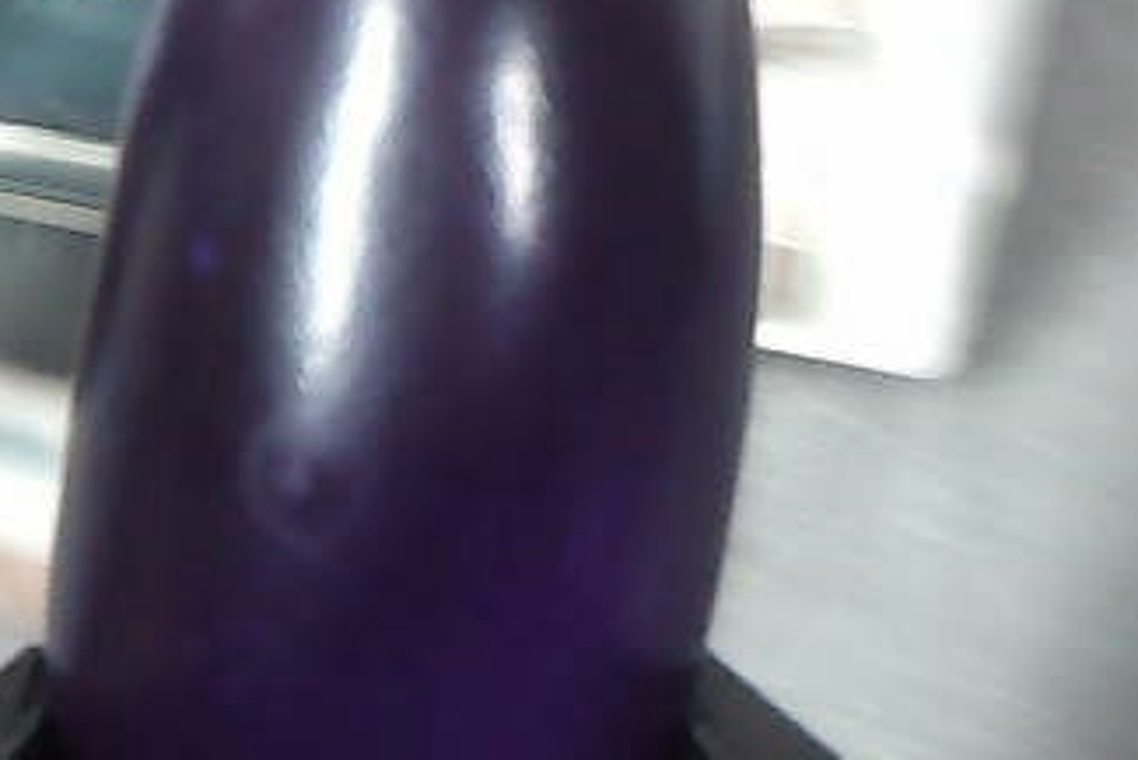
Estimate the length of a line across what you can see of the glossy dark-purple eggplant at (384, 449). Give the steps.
Actual size ≈ 4.1 cm
Edges: (78, 404), (729, 501)
Apparent size = sqrt((729 - 78)^2 + (501 - 404)^2) = 658 px
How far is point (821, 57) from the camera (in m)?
0.314
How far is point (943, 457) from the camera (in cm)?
40.2
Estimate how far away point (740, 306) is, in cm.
9.7
